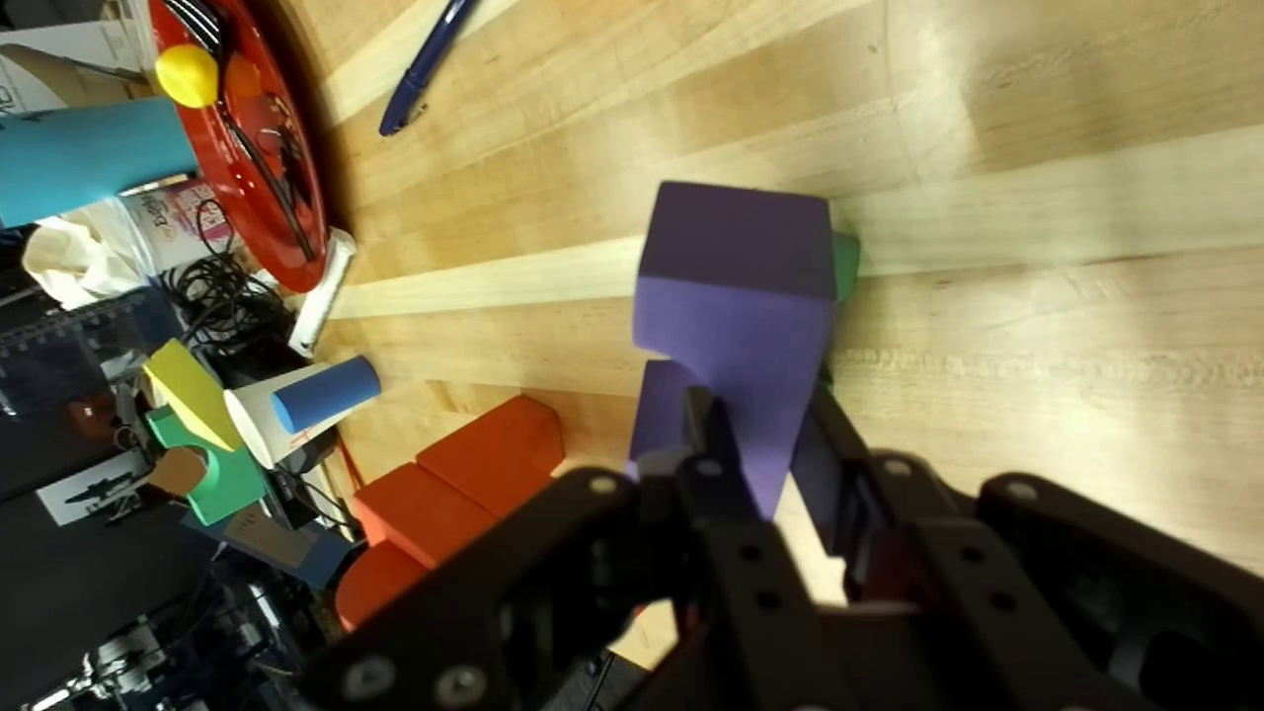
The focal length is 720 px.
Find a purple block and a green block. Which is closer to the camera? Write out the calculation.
Purple block: at (735, 282), depth ≈ 14.9 cm
Green block: at (230, 490), depth ≈ 82.4 cm
Depths: 14.9 < 82.4
Closer to the camera: purple block
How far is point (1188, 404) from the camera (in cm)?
18.5
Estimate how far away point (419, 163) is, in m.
0.405
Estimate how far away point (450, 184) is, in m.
0.389
